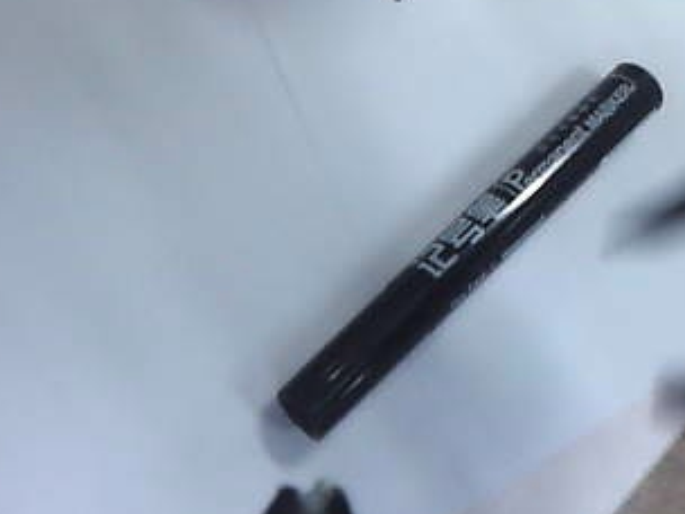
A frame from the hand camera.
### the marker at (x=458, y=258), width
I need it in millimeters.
16

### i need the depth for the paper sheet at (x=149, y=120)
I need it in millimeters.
249

